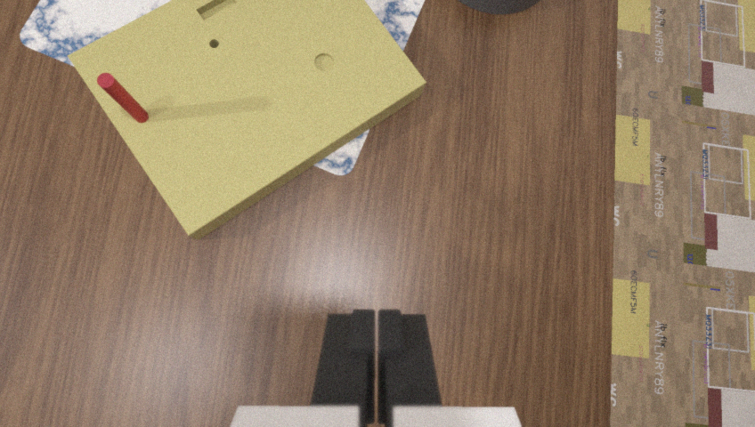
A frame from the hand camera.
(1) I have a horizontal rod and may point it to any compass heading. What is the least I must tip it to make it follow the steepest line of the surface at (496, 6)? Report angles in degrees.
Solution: 90
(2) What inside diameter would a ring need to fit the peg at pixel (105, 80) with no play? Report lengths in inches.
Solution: 0.3
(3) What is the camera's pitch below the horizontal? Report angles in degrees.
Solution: 78
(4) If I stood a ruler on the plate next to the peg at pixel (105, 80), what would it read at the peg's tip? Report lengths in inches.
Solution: 2.0
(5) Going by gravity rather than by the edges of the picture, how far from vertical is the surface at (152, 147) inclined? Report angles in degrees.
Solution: 90
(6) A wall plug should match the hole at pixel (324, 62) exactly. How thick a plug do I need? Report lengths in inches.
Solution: 0.5
